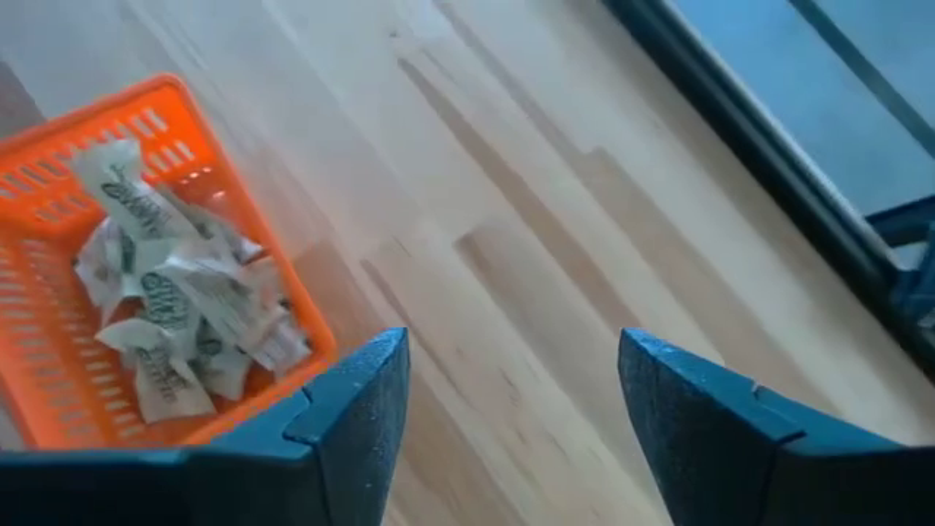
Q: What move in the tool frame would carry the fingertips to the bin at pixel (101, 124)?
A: 7.0 in to the left, 1.6 in up and 4.9 in forward
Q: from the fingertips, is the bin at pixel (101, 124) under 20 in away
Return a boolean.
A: True
